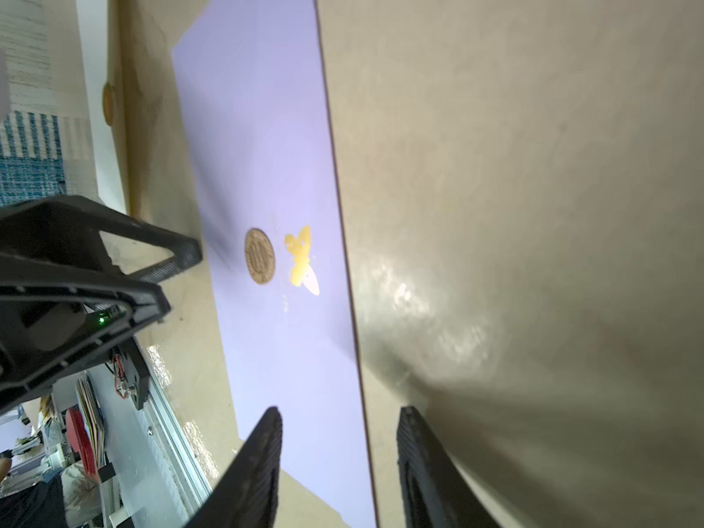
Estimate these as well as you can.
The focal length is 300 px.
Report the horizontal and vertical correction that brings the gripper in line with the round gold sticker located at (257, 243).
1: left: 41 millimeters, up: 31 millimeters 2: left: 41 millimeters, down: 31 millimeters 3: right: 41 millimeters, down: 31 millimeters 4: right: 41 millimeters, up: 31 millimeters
1
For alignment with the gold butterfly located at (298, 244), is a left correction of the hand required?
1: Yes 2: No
1
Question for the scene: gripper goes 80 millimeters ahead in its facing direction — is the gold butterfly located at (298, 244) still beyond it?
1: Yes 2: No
2
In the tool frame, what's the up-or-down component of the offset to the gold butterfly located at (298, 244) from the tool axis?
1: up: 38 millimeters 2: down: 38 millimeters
1
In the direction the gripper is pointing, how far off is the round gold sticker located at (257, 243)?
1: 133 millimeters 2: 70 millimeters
2
